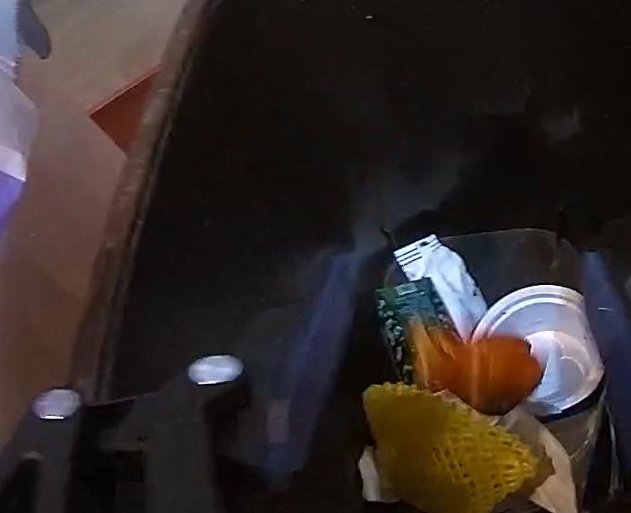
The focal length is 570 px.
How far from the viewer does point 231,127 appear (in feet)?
0.827

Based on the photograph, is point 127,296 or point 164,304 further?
point 164,304

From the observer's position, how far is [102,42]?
3.564 ft

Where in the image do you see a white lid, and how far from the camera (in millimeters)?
[558, 338], 350 millimeters

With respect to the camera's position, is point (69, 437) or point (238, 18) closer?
point (69, 437)

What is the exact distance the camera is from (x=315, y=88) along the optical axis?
310mm

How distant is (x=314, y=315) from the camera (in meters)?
0.108

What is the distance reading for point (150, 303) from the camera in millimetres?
188

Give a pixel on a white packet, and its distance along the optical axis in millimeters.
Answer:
(439, 274), 436 millimeters

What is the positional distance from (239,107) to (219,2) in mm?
50

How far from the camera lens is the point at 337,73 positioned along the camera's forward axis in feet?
1.018

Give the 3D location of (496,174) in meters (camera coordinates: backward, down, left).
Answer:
(-0.387, -0.058, -0.130)

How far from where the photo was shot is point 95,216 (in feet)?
1.045

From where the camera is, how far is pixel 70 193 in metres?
0.298

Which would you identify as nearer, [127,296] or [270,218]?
[127,296]

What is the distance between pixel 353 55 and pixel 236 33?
0.259 feet

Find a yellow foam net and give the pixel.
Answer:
(449,457)

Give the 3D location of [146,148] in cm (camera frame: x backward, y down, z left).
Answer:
(-19.8, -3.5, 6.3)

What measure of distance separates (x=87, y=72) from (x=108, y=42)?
0.084 meters

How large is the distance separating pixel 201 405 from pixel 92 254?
0.771ft
